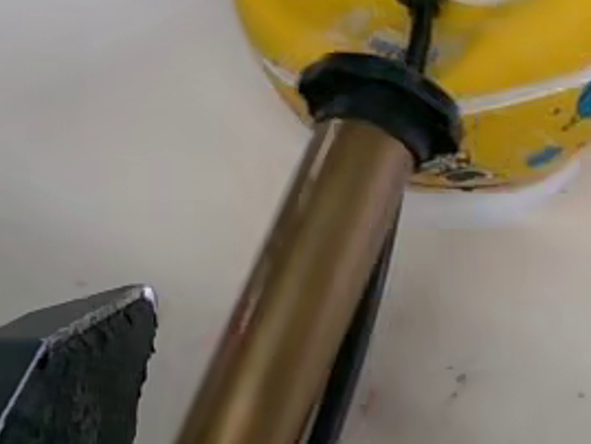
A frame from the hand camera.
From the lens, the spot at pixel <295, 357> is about 20 cm away.
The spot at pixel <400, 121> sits 22 cm from the camera.
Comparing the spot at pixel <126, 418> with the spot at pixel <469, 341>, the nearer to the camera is the spot at pixel <126, 418>.
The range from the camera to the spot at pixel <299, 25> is 29 cm.
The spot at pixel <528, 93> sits 26 cm from the camera.
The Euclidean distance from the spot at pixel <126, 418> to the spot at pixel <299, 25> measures 22 cm.
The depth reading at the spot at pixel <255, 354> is 20 cm.
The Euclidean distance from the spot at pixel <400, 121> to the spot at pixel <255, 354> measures 7 cm.
